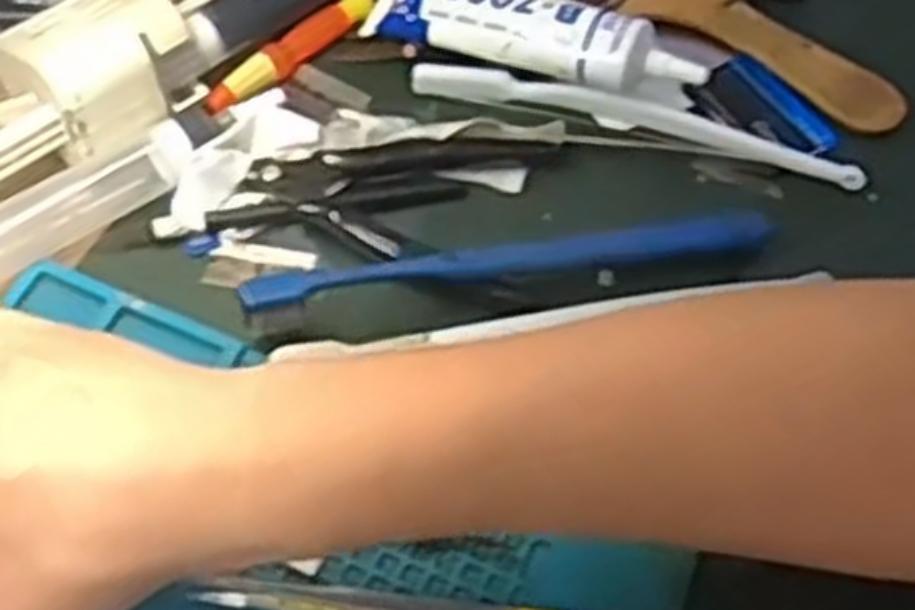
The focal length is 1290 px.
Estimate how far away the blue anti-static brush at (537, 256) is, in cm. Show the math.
Edges: (236, 294), (773, 228)
Physical size parallel to the image plane ~ 18.8 cm
Size in pixels = sqrt((773 - 236)**2 + (294 - 228)**2) = 541 px
Depth = focal length * physical size / size in pixels = 1290 * 18.8 / 541 = 44.8 cm
